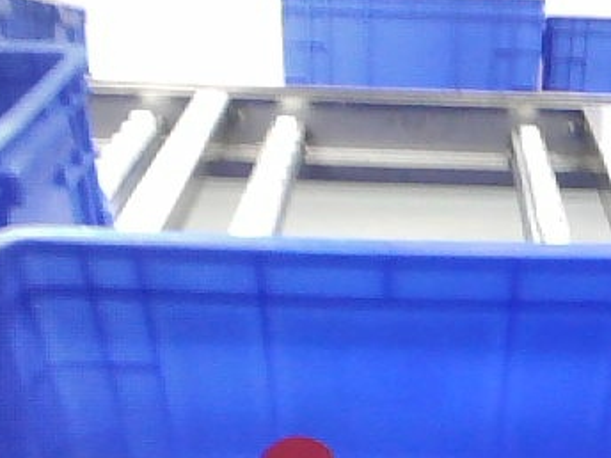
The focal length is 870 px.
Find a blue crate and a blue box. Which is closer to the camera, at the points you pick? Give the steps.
Blue crate: pixel (345, 39), depth ≈ 143.8 cm
Blue box: pixel (594, 54), depth ≈ 176.6 cm
Depths: 143.8 < 176.6
Closer to the camera: blue crate
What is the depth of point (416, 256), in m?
0.468
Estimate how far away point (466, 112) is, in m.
1.112
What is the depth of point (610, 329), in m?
0.495
